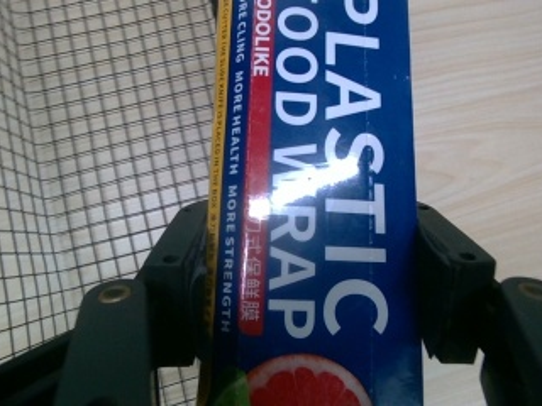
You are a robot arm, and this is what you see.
How far off is the spot at pixel column 70, row 222 from whoever took this picture?
Answer:
254 mm
Along the viewing direction, how far away is the spot at pixel column 434, row 183?
Answer:
272 mm
What's the length of the vector from the spot at pixel column 439, row 85 to the spot at pixel column 412, row 46?
Answer:
37 mm
What's the camera depth reading for the spot at pixel column 514, row 98?
Answer:
285 mm
Is it more than 100 mm from the camera to the spot at pixel column 439, row 85? Return a boolean.
Answer:
True
Give me the range from the camera to the spot at pixel column 412, row 46.
Answer:
286 mm
Work out how far the spot at pixel column 146, row 88 is from the camera's viewpoint.
Answer:
270 mm
